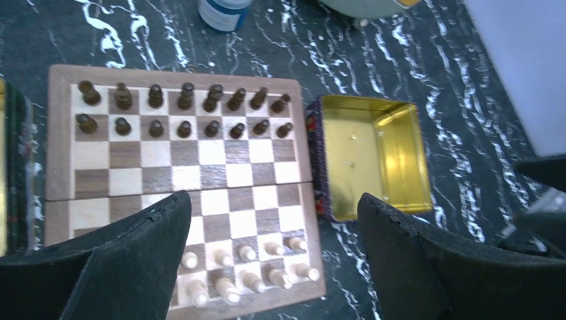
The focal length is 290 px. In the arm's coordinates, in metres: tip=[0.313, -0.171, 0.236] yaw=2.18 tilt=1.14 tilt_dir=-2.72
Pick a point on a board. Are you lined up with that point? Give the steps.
Board: pixel (244, 176)
Spot straight below the gripper: (209, 213)
Offset right in the picture ≈ 0.040 m
Offset up in the picture ≈ 0.045 m
Picture right, in the arm's axes = (cos(yaw), sin(yaw)) = (cos(2.18), sin(2.18)) = (-0.572, 0.820)
Picture up, in the arm's axes = (-sin(yaw), cos(yaw)) = (-0.820, -0.572)
Move = offset right * picture right + offset up * picture up = 0.040 * (-0.572, 0.820) + 0.045 * (-0.820, -0.572) = (-0.060, 0.007) m
Goal = tip + move = (0.313, -0.171) + (-0.060, 0.007) = (0.253, -0.164) m
Distance to move = sqrt((-0.060)^2 + 0.007^2) = 0.060 m
Lined up (within 0.02 m)? 0.060 >= 0.02, so no
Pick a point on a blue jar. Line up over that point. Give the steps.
Blue jar: pixel (223, 13)
Spot straight below the gripper: (209, 213)
Offset right in the picture ≈ 0.000 m
Offset up in the picture ≈ 0.249 m
Picture right, in the arm's axes = (cos(yaw), sin(yaw)) = (cos(2.18), sin(2.18)) = (-0.572, 0.820)
Picture up, in the arm's axes = (-sin(yaw), cos(yaw)) = (-0.820, -0.572)
Move = offset right * picture right + offset up * picture up = 0.000 * (-0.572, 0.820) + 0.249 * (-0.820, -0.572) = (-0.204, -0.142) m
Goal = tip + move = (0.313, -0.171) + (-0.204, -0.142) = (0.109, -0.313) m
Distance to move = sqrt((-0.204)^2 + (-0.142)^2) = 0.249 m
Lined up to begin with (within 0.02 m)? 0.249 >= 0.02, so no
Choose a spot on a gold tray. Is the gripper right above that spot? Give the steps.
Gold tray: pixel (376, 161)
Spot straight below the gripper: (209, 213)
Offset right in the picture ≈ 0.255 m
Offset up in the picture ≈ 0.086 m
Picture right, in the arm's axes = (cos(yaw), sin(yaw)) = (cos(2.18), sin(2.18)) = (-0.572, 0.820)
Picture up, in the arm's axes = (-sin(yaw), cos(yaw)) = (-0.820, -0.572)
Move = offset right * picture right + offset up * picture up = 0.255 * (-0.572, 0.820) + 0.086 * (-0.820, -0.572) = (-0.216, 0.160) m
Goal = tip + move = (0.313, -0.171) + (-0.216, 0.160) = (0.097, -0.011) m
Distance to move = sqrt((-0.216)^2 + 0.160^2) = 0.269 m
Lined up (within 0.02 m)? 0.269 >= 0.02, so no
